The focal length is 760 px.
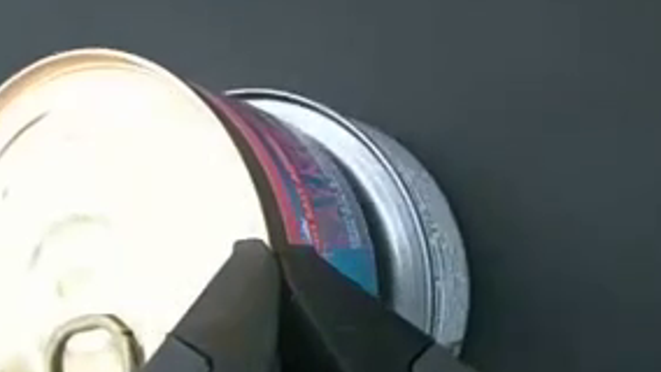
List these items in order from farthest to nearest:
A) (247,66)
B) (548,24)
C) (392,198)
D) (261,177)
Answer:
(247,66) > (548,24) > (392,198) > (261,177)

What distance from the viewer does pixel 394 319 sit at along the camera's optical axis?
0.083m

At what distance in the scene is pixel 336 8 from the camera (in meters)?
0.194

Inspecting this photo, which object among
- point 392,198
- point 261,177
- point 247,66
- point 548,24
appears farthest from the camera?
point 247,66

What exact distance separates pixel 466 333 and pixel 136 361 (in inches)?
3.28

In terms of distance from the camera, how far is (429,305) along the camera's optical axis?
0.149m

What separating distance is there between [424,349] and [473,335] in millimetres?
102

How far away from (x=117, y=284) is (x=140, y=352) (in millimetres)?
11

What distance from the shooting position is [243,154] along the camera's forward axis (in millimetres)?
112

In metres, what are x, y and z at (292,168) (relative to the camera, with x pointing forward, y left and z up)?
(0.125, 0.007, 0.003)

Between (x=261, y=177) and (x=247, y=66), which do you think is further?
(x=247, y=66)

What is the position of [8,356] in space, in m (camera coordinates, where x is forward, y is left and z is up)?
(0.131, 0.058, -0.031)

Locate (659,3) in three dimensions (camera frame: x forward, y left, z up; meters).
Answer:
(0.162, -0.066, 0.037)

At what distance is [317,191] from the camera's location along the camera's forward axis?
0.423 feet

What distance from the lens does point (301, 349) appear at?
87 millimetres

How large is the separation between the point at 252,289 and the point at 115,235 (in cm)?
4.2

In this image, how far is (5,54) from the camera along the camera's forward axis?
0.815 feet

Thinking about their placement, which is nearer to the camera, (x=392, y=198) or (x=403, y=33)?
(x=392, y=198)

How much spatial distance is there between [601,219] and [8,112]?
12.0 cm

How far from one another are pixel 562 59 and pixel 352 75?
49 millimetres

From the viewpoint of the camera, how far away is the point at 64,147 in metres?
0.128

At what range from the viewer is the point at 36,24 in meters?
0.243
